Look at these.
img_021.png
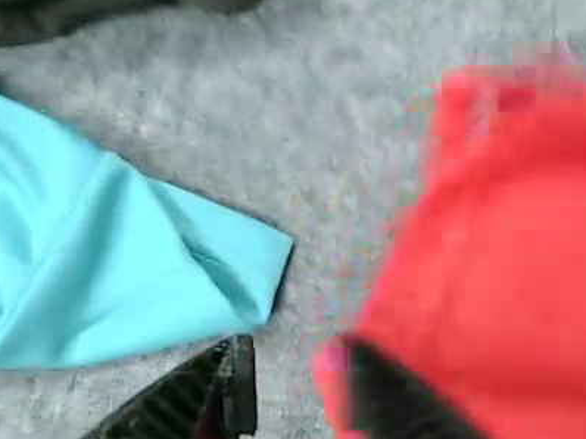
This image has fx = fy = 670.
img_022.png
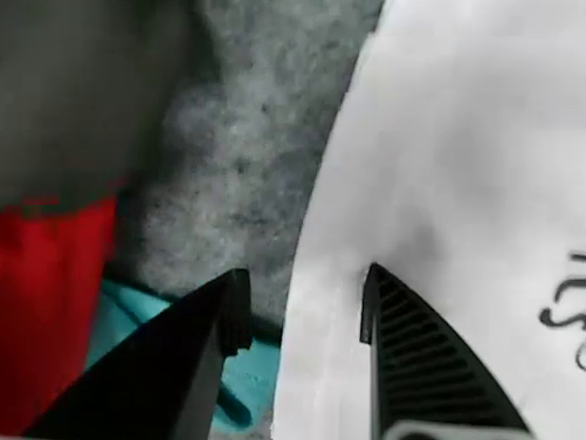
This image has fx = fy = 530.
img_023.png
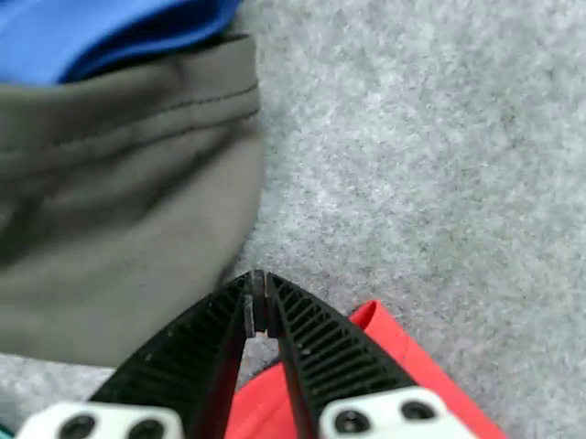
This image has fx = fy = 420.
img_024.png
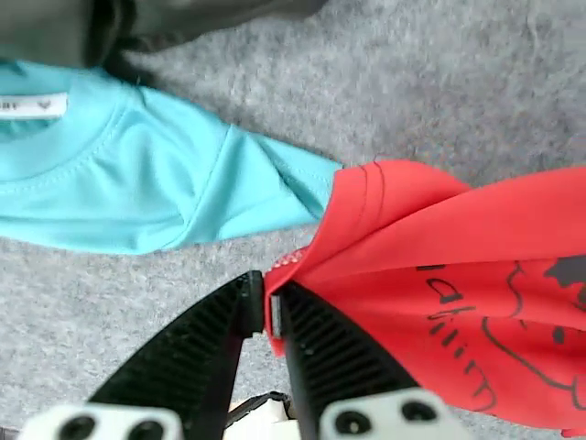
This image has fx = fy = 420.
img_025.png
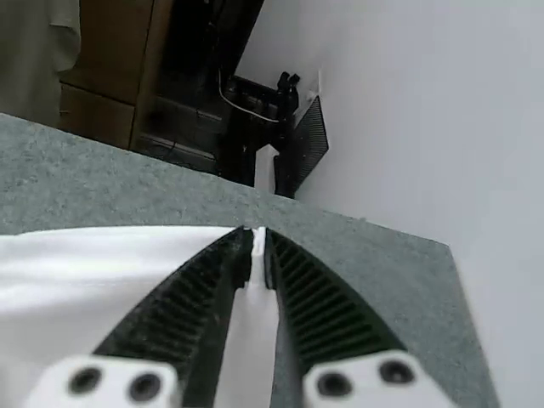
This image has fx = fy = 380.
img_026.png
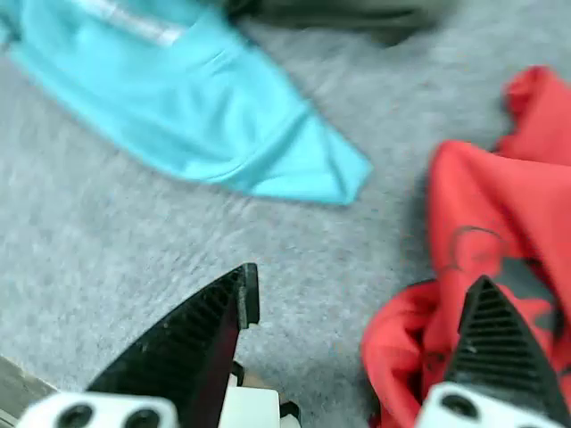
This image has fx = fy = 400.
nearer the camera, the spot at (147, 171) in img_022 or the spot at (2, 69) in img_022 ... The spot at (2, 69) in img_022.
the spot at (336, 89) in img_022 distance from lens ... 0.104 m.
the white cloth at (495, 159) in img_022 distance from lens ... 0.109 m.
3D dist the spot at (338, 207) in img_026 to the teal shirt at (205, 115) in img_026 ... 0.097 m.
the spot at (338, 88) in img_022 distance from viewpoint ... 0.104 m.
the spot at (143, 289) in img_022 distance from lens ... 0.133 m.
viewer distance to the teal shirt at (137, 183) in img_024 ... 0.195 m.
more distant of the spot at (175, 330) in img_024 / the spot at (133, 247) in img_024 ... The spot at (133, 247) in img_024.
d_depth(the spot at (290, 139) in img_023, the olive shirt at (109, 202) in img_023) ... 0.035 m.
